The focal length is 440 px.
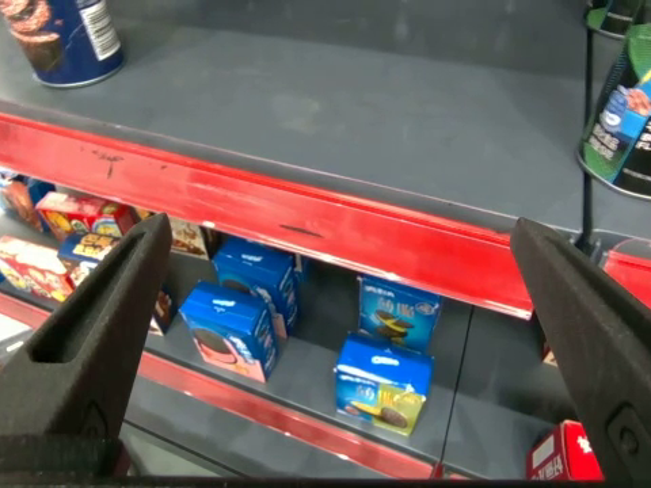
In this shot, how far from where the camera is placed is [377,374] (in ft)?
1.54

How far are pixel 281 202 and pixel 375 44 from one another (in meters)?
0.17

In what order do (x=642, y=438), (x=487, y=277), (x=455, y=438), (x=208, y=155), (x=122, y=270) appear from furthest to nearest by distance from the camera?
(x=455, y=438)
(x=208, y=155)
(x=487, y=277)
(x=122, y=270)
(x=642, y=438)

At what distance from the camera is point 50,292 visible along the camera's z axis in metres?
0.65

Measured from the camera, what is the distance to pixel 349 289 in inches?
27.15

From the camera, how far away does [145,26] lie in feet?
1.25

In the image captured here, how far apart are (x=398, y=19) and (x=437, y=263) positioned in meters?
0.23

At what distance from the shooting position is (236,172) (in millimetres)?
256

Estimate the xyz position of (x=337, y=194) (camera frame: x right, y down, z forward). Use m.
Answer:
(0.006, -0.027, 0.240)

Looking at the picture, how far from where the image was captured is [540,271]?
10.9 cm

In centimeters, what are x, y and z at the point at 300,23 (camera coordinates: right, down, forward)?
(-2.1, -18.3, 36.6)

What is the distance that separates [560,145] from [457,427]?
16.52 inches

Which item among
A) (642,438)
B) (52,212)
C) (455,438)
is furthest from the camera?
(52,212)

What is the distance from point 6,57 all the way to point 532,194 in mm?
409

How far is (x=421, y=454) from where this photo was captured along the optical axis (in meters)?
0.54

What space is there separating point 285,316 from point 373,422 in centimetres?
17.6

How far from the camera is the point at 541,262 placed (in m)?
0.11

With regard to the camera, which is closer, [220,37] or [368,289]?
[220,37]

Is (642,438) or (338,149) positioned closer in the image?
(642,438)

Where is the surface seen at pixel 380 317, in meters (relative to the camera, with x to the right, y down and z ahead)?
(0.071, 0.097, 0.582)

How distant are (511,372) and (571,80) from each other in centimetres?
42.1

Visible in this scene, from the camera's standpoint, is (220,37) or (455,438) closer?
(220,37)

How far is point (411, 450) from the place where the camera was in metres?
0.55
